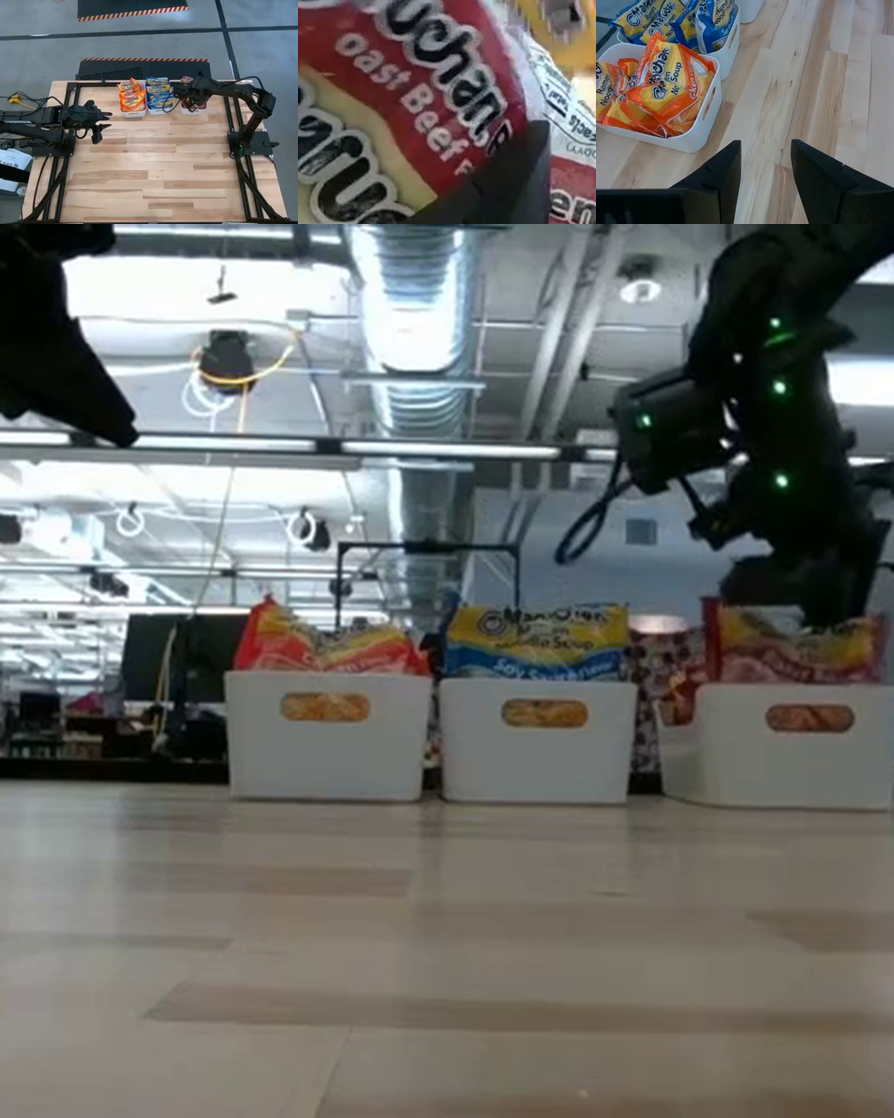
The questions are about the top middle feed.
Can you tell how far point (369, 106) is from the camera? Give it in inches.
4.0 in.
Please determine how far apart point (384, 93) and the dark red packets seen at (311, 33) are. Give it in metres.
0.018 m.
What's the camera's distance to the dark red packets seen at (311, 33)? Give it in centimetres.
9.5 cm.
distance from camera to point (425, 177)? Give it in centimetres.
10.7 cm.
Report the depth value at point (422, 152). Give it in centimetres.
10.5 cm.
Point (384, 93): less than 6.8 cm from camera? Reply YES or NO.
NO.
